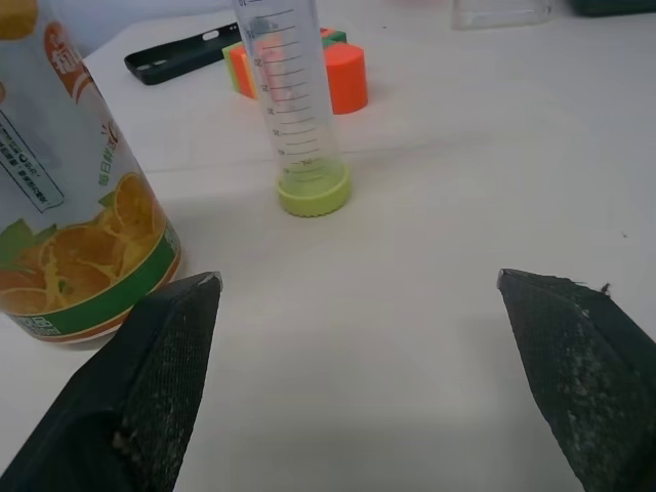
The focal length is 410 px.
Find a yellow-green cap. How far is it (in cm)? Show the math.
Location: (316, 198)
Endpoints: (281, 203), (351, 186)
Size in the image = √((351 - 281)² + (203 - 186)²) = 72 px
True size ≈ 3.5 cm
Depth = focal length × true size / size in the image = 410 × 3.5 / 72 = 19.9 cm
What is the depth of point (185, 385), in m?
0.075
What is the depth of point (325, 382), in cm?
12.3
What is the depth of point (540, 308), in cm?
8.2
